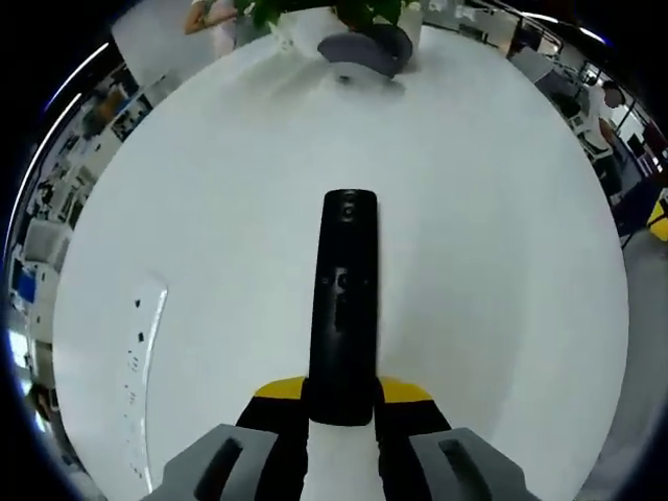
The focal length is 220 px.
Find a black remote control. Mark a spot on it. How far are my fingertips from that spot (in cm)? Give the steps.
Where the fingertips would meet: at (341, 352), depth ≈ 12.4 cm
Black remote control: at (339, 386), depth ≈ 10.2 cm
Ahead = object depth - fingertip depth = 10.2 - 12.4 = -2.2 cm
Right of the fingertips ≈ 0.0 cm
Down from the fingertips ≈ 1.1 cm
Straight-line distance = sqrt(ahead^2 + right^2 + down^2) = sqrt((-2.2)^2 + 0.0^2 + 1.1^2) = 2.5 cm
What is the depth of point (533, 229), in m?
0.155
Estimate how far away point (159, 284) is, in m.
0.157
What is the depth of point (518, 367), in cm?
12.1
